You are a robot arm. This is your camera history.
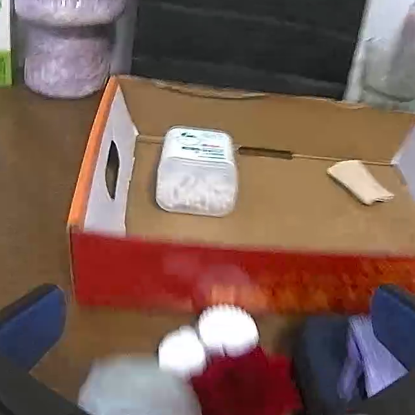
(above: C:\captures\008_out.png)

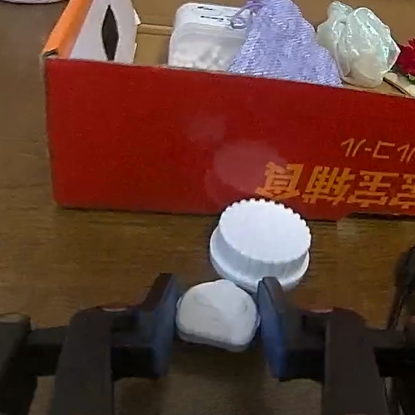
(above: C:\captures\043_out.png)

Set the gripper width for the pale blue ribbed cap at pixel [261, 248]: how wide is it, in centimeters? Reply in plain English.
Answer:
Width-wise, the pale blue ribbed cap at pixel [261, 248] comes in at 3.8 cm.
